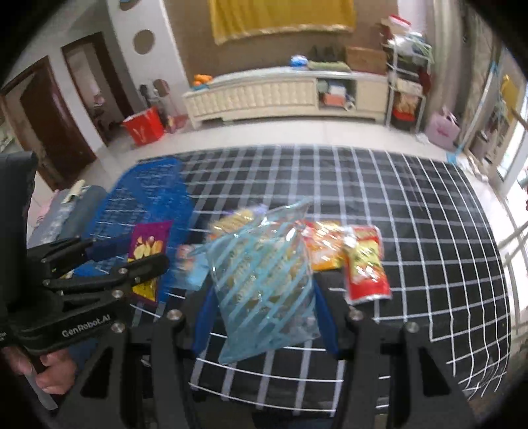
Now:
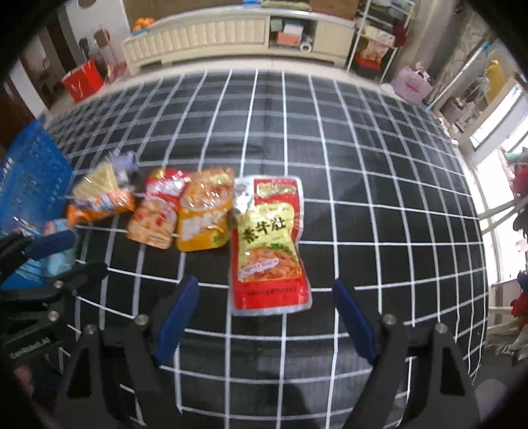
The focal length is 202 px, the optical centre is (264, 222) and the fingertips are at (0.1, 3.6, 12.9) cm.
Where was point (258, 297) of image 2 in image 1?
[366, 292]
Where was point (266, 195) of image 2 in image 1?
[362, 237]
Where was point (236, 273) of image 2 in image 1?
[351, 280]
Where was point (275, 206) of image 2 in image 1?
[367, 243]
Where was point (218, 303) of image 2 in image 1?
[339, 300]
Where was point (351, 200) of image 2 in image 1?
[406, 237]
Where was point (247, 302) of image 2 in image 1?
[359, 295]
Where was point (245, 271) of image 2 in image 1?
[357, 278]
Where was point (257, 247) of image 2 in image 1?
[363, 265]
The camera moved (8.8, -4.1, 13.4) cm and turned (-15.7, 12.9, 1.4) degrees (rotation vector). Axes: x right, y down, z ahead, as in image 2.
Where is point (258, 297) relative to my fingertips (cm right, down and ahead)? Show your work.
Same point in image 1: (366, 292)
Lens distortion: too large to triangulate
Estimated depth ≈ 15.8 cm
Right of the camera ≈ -0.5 cm
Down from the camera ≈ 6.2 cm
Offset = (right, down, depth) − fingertips = (-0.5, 6.2, 15.8) − (0.1, 3.6, 12.9) = (-0.6, 2.6, 2.9) cm
Between the fingers? no
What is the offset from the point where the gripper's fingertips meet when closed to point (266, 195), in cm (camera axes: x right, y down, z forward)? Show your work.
Same point in image 1: (362, 237)
Lens distortion: too large to triangulate
Estimated depth ≈ 19.7 cm
Right of the camera = (x − centre x) × depth / focal length = (266 − 264) × 19.7 / 202 = 0.2 cm
Down from the camera = (y − centre y) × depth / focal length = (195 − 222) × 19.7 / 202 = -2.6 cm
Offset = (right, down, depth) − fingertips = (0.2, -2.6, 19.7) − (0.1, 3.6, 12.9) = (0.1, -6.2, 6.8) cm
Between the fingers? no
